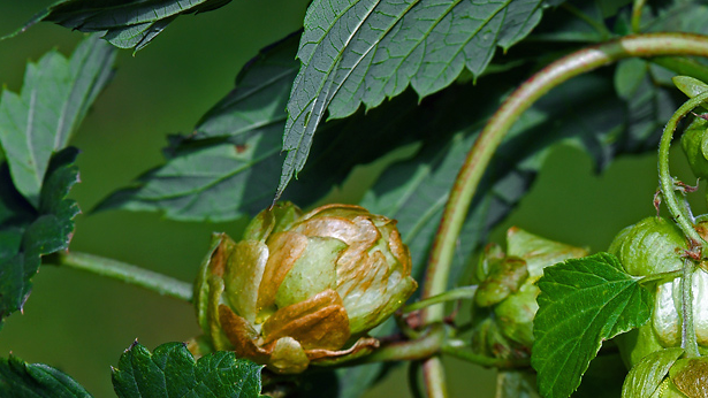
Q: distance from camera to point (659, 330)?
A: The camera is 21.7 cm from point (659, 330).
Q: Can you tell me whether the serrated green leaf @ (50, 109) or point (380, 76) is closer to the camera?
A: That would be point (380, 76).
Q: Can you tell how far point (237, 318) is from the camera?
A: The depth is 23.0 cm.
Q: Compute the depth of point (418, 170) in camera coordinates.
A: Approximately 28.3 cm.
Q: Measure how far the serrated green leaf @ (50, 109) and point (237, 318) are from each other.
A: ~9.2 cm
